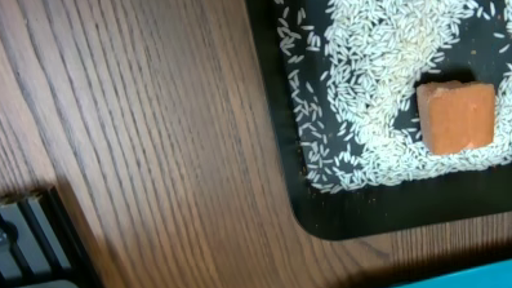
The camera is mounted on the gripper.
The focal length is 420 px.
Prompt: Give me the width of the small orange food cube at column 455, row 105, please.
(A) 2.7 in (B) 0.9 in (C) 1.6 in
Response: C

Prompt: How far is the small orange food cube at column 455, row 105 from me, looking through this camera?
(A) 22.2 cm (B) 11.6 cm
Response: A

